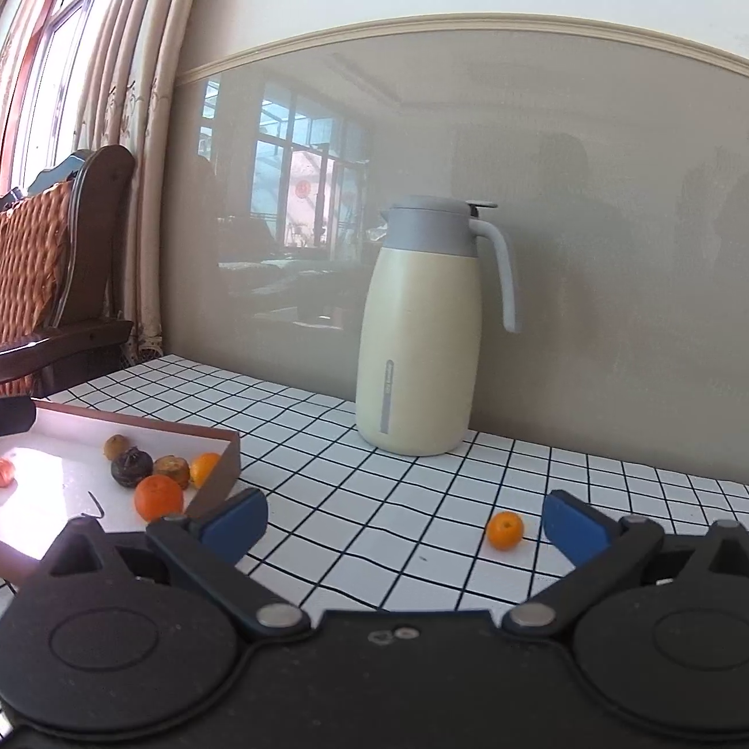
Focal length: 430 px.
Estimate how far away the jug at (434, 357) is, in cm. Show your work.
Actual size ≈ 27.1 cm
Edges: (419, 455), (459, 200)
Size in the image = √((459 - 419)² + (455 - 200)²) = 258 px
Depth = focal length · actual size / size in the image = 430 · 27.1 / 258 = 45.2 cm
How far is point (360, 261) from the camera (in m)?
0.576
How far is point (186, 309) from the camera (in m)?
0.717
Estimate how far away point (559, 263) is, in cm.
48.6
